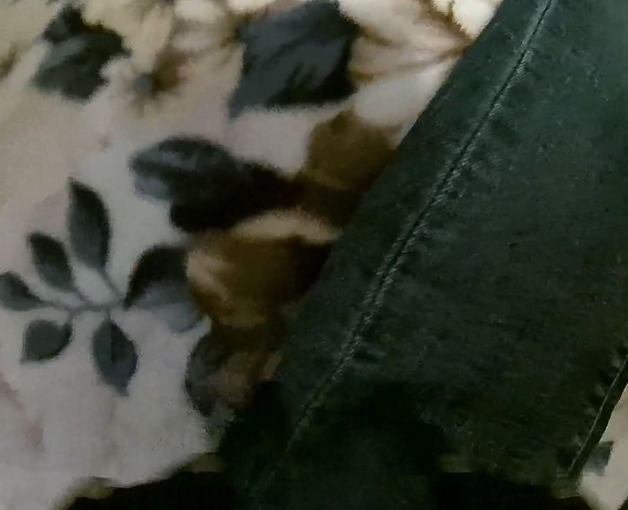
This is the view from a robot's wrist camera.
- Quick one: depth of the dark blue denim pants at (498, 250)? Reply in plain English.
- Maybe 8.7 cm.
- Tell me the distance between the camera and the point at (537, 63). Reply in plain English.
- Its depth is about 8.6 cm.
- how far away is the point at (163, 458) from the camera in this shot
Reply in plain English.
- It's 8.5 cm away.
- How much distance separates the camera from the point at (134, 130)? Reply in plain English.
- About 8.6 cm.
